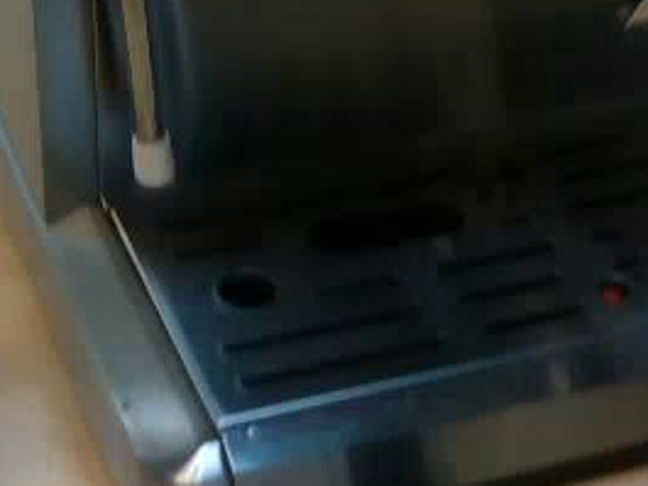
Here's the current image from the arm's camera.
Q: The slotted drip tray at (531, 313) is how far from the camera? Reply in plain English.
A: Roughly 46.0 cm from the viewpoint.
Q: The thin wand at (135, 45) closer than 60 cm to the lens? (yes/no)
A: Yes
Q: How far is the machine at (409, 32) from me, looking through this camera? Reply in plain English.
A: Somewhere near 50.0 cm.
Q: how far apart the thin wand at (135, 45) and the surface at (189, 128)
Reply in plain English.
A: Around 5.2 cm, point to point.
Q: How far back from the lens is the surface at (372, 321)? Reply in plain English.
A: Close to 45.1 cm.
